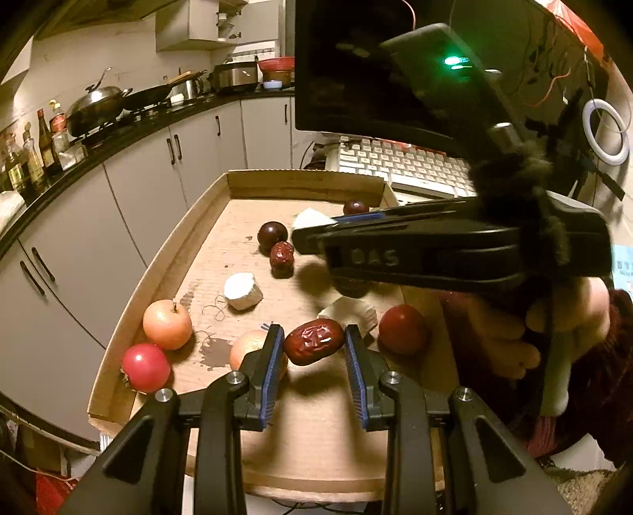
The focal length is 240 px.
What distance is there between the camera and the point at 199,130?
3.260 ft

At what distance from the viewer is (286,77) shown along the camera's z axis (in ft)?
4.334

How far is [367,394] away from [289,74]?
1.881 metres

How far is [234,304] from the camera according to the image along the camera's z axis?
167 mm

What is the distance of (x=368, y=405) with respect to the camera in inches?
2.64

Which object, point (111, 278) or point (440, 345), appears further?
point (111, 278)

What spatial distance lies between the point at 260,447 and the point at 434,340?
124 millimetres

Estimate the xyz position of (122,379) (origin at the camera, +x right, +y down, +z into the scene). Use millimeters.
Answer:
(-122, 71, 107)

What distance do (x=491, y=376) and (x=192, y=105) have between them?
4.657 ft

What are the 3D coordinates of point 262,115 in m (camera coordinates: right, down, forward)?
(-0.341, -1.008, 1.361)

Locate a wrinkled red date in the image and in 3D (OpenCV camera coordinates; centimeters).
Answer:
(313,346), at (0.0, 3.7, 11.0)

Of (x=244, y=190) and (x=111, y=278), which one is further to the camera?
(x=111, y=278)

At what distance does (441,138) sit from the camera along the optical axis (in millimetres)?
370

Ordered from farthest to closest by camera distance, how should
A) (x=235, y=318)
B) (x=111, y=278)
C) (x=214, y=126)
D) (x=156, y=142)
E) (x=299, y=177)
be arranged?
1. (x=214, y=126)
2. (x=156, y=142)
3. (x=111, y=278)
4. (x=299, y=177)
5. (x=235, y=318)

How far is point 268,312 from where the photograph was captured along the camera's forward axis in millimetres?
175

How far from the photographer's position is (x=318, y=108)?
1.197 ft

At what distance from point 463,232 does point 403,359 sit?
0.119m

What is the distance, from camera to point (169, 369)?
126 millimetres
